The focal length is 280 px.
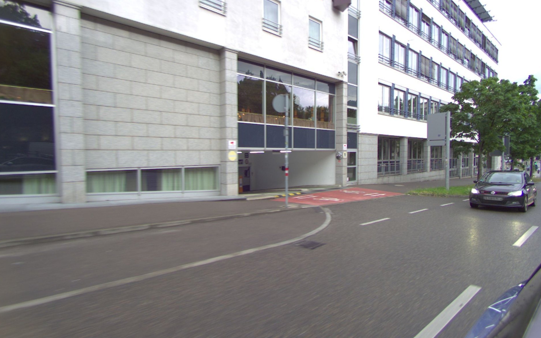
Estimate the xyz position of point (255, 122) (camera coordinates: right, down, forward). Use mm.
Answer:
(-747, -2150, 13604)

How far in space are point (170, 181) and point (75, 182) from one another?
3422mm

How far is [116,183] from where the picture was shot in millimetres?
10079

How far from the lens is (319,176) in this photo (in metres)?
19.3

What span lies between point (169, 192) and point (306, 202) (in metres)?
5.30

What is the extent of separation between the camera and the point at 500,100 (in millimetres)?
16304

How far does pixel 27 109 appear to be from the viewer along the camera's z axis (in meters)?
8.12

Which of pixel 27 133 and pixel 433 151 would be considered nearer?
pixel 27 133

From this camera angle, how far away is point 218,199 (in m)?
10.8

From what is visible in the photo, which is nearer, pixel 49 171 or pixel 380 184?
pixel 49 171

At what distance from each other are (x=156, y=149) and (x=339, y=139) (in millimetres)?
11250

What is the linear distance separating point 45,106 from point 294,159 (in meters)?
15.2

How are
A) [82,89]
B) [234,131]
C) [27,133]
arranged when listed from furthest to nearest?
[234,131], [82,89], [27,133]

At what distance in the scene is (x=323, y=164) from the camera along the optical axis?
1903cm

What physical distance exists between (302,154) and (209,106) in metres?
9.86

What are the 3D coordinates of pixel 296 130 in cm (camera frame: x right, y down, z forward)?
(139, -202, 1554)

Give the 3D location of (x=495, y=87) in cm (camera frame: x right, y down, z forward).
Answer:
(1385, -485, 1756)

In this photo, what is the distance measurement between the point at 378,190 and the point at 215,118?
9.70 m

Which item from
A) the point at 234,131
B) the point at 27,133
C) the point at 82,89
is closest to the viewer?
the point at 27,133

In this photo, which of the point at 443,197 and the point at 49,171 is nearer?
the point at 49,171

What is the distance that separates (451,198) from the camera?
1340 cm

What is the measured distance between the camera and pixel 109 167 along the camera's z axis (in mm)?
9589

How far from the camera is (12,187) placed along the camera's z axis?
8292 millimetres
